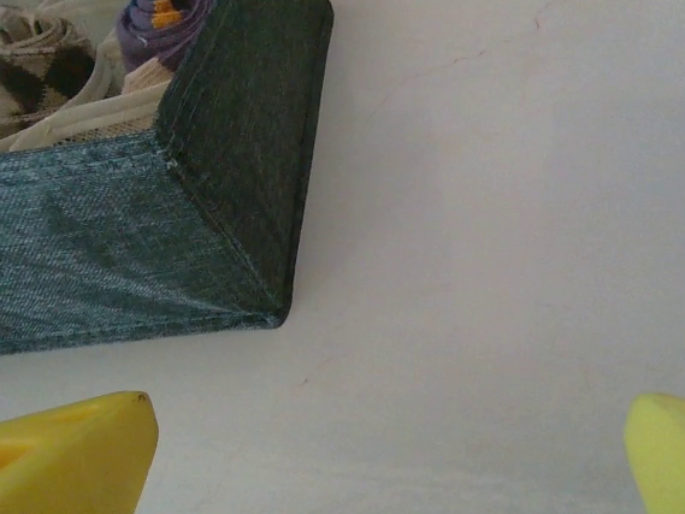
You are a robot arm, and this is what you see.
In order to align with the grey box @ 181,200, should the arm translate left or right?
The answer is left.
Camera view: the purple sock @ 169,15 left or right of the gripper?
Left, I think.
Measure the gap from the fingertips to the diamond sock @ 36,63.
22.0 cm, roughly.
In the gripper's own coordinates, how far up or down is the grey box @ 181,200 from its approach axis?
Just 2.0 cm up.
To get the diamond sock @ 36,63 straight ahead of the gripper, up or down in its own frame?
Move the gripper up.
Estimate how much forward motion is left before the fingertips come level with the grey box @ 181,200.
6.9 cm or so.
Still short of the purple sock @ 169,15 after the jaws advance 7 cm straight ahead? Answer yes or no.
Yes
